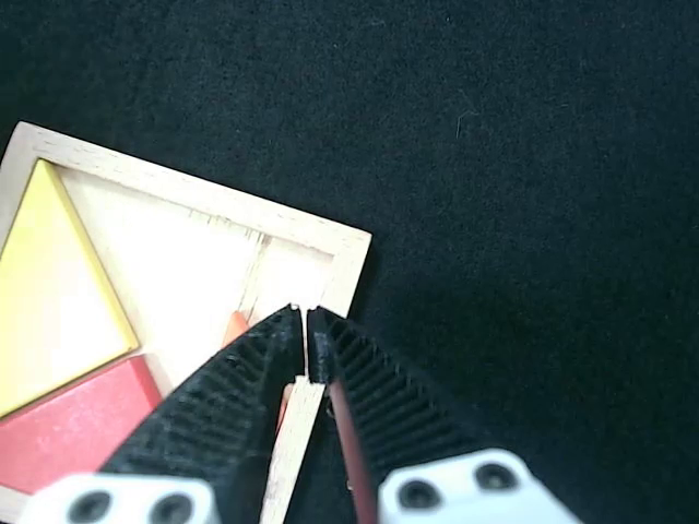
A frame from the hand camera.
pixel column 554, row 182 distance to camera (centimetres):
17
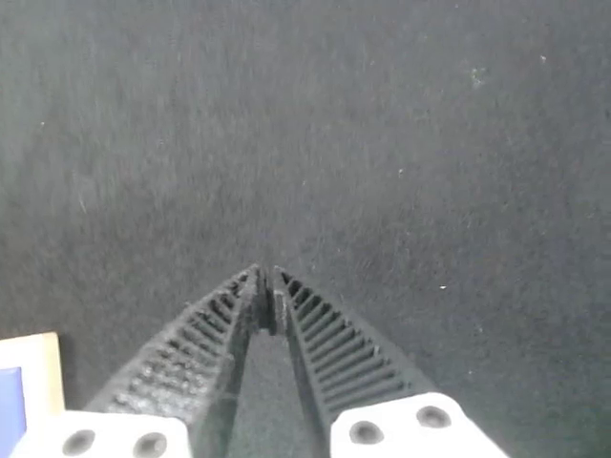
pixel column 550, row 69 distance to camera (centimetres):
17
